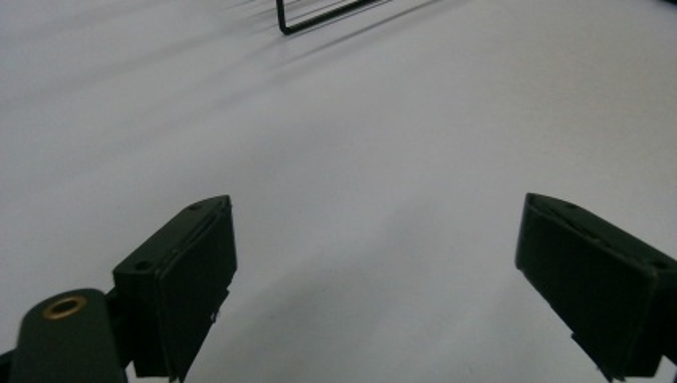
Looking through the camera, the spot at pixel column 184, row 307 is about 6.8cm away.
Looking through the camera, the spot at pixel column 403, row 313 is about 12.7cm away.
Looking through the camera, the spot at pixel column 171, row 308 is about 6.4cm away.
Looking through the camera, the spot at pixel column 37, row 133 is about 16.7cm away.
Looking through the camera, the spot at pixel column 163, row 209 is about 14.6cm away.
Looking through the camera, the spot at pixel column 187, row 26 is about 22.6cm away.
